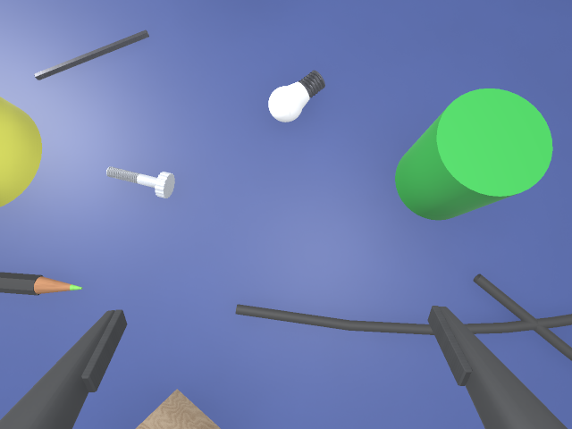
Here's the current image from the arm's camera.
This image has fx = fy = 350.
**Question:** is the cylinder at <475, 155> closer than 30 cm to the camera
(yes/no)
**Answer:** Yes

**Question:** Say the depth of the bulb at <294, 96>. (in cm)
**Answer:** 19.2

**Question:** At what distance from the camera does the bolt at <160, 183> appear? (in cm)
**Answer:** 18.9

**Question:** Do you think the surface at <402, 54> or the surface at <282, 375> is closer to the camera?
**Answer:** surface at <282, 375>

